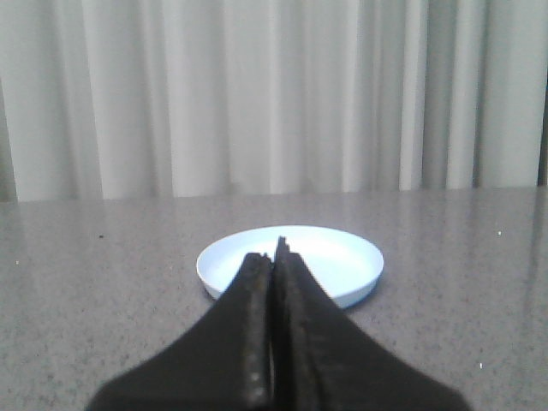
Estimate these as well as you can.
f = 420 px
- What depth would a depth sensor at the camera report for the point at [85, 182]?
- 80.0 cm
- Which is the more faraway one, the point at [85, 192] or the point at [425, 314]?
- the point at [85, 192]
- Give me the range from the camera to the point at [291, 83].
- 73.3 cm
